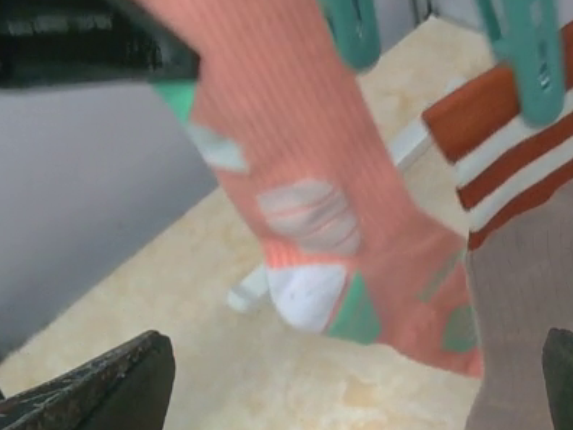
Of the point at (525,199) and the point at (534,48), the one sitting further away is the point at (525,199).
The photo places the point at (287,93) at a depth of 11 inches.
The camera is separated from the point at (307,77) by 11 inches.
